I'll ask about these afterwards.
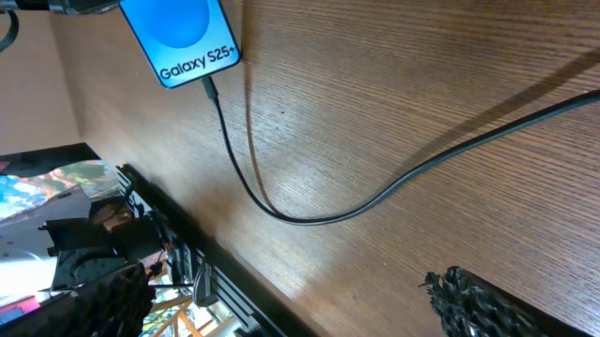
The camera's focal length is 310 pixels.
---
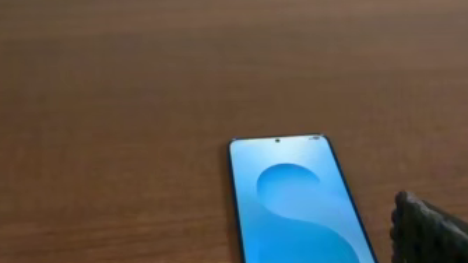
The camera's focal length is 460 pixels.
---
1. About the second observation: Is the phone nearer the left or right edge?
right
